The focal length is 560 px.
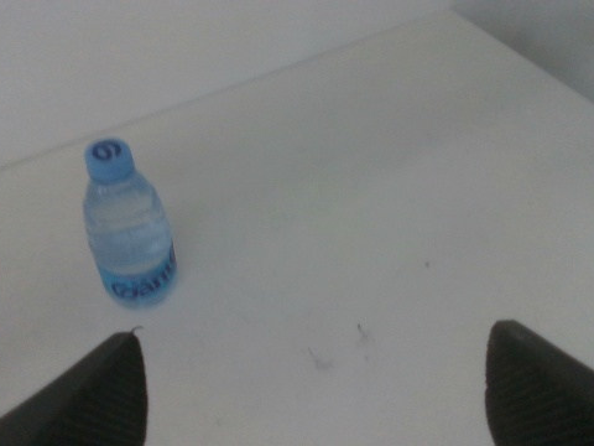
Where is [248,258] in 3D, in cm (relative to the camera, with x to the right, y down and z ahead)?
(-4.7, 3.4, 54.4)

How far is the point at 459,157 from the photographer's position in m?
0.647

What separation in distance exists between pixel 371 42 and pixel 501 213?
332mm

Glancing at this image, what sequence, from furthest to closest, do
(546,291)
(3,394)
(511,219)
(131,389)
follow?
(511,219)
(546,291)
(3,394)
(131,389)

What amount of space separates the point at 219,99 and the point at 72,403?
0.639m

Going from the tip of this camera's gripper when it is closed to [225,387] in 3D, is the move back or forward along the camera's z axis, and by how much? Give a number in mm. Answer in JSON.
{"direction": "forward", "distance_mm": 341}

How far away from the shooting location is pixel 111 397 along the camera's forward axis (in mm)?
99

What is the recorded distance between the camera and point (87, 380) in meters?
0.093

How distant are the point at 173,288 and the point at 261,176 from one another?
165 mm

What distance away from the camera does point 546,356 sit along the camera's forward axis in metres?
0.097

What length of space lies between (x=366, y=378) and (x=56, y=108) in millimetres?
422

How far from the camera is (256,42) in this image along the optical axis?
27.33 inches

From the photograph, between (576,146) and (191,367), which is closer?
(191,367)

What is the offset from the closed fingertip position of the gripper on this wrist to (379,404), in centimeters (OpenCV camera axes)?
(6.2, 11.8, 33.6)

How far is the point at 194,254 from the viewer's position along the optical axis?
0.544m

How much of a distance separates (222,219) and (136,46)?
209 millimetres

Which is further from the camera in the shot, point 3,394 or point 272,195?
point 272,195

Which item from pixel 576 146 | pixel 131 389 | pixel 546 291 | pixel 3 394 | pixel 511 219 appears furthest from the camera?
pixel 576 146

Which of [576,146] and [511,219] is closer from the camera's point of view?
[511,219]

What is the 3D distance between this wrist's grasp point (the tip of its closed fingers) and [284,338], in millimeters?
379

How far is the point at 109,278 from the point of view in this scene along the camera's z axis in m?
0.471

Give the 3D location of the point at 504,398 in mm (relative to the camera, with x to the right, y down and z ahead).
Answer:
(40, 34, 109)

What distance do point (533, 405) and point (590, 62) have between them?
87.0 cm

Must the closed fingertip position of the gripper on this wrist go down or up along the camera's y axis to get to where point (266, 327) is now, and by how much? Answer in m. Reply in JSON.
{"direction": "down", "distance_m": 0.064}

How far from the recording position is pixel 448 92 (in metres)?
0.726

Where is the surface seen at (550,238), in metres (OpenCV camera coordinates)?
(0.260, 0.016, 0.574)

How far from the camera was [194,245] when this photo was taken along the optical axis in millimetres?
552
